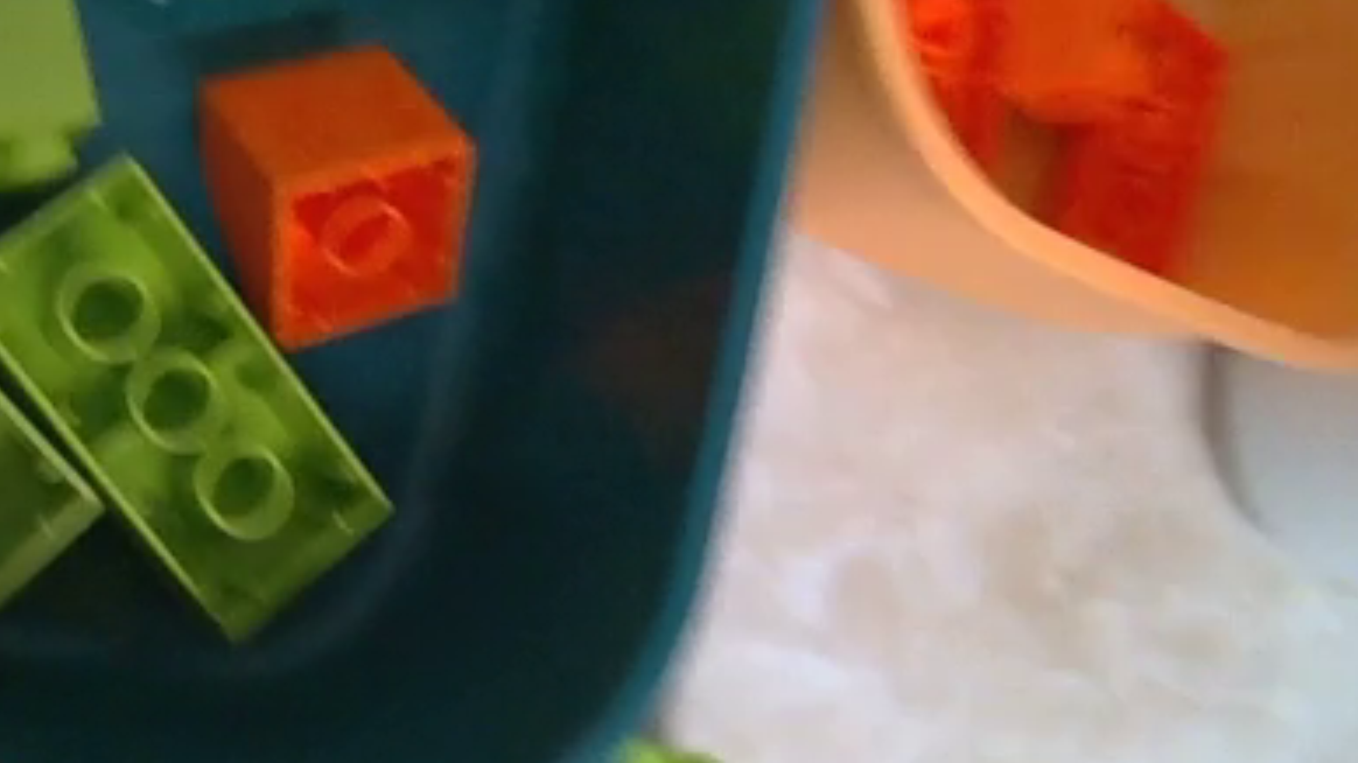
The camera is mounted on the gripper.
Q1. How much length does the small green brick located at (99, 306) have in cm?
A1. 6.5 cm.

Q2. how wide the orange lego located at (341, 173) is in cm?
A2. 4.0 cm.

Q3. depth of the orange lego located at (341, 173)
(Unit: cm)
A3. 20.0 cm.

Q4. What's the small green brick located at (99, 306)'s width in cm?
A4. 3.1 cm.

Q5. Say the depth of the small green brick located at (99, 306). (Unit: cm)
A5. 19.6 cm.

